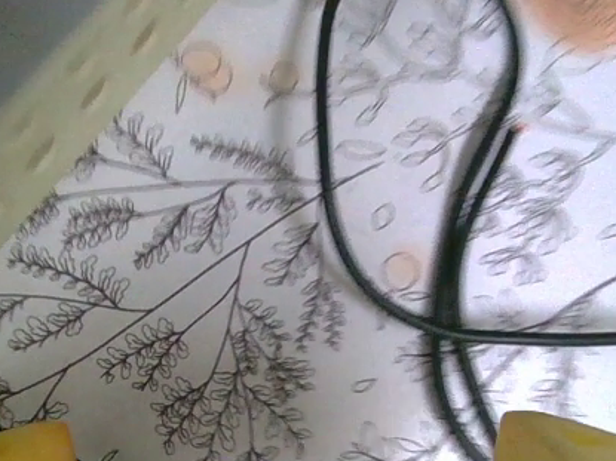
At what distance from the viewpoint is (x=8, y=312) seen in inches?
4.74

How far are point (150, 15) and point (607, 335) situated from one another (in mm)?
134

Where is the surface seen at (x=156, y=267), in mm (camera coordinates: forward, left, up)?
(128, 34, -8)

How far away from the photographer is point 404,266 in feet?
0.46

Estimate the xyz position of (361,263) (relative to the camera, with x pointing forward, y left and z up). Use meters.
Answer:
(0.138, -0.012, -0.008)

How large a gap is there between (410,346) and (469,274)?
2.3 centimetres

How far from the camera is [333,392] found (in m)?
0.13

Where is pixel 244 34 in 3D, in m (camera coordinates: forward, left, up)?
(0.141, 0.016, 0.048)

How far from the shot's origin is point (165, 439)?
0.402 feet

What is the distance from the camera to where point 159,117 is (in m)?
0.13

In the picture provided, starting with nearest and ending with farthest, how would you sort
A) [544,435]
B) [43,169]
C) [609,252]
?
[544,435], [43,169], [609,252]

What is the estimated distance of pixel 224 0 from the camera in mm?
142

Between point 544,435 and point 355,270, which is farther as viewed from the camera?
point 355,270

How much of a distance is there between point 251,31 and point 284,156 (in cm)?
3.3

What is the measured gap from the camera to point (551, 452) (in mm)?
78

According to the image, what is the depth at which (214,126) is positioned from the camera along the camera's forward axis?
0.14 m

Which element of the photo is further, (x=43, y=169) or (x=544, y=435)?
(x=43, y=169)

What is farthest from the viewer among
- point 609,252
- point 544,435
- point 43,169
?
point 609,252

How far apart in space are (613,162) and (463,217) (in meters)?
0.05

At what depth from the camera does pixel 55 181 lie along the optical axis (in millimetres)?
126

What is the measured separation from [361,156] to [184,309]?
0.183ft

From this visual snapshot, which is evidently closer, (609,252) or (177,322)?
(177,322)
